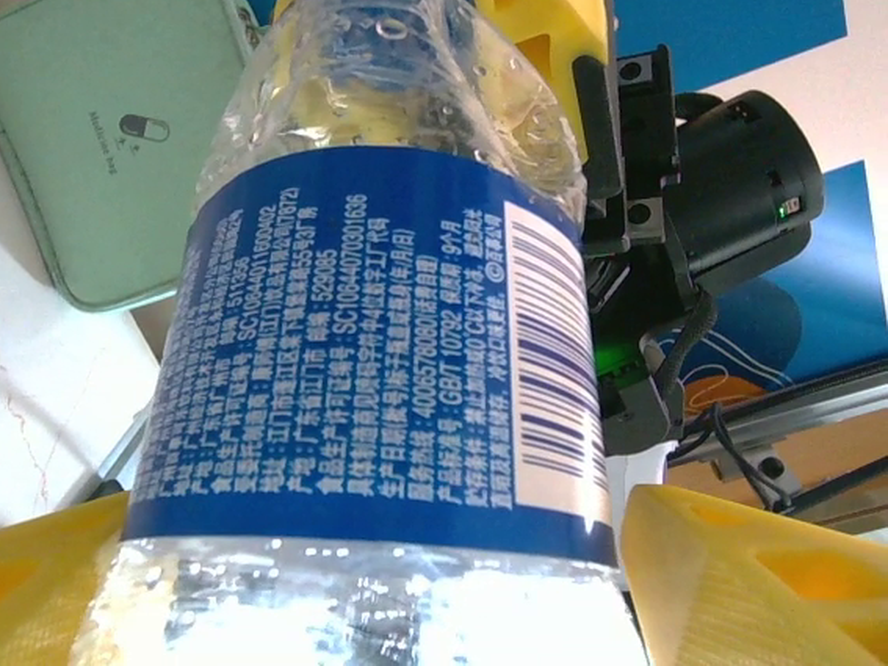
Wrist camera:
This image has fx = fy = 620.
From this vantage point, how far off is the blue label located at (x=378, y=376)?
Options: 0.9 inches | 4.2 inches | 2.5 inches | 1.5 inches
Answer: 2.5 inches
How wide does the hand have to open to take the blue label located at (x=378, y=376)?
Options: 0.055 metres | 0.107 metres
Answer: 0.055 metres
